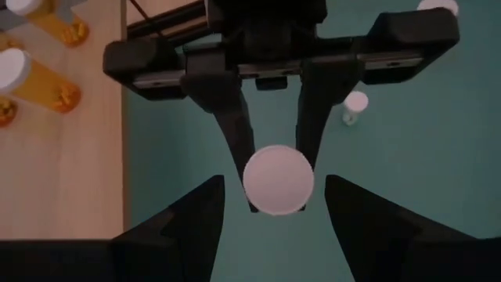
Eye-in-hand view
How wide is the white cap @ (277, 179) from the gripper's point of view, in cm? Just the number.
2.6
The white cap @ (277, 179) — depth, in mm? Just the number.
94
